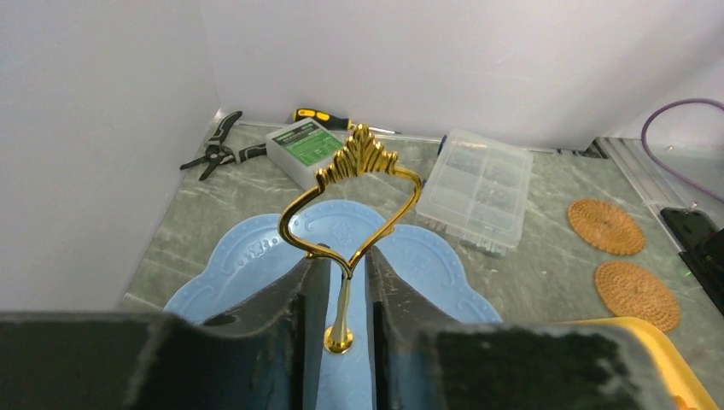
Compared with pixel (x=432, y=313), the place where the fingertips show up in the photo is higher.
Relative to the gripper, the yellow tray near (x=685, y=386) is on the right.
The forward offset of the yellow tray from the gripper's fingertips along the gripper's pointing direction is 2 cm.
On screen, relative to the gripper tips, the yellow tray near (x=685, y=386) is lower.
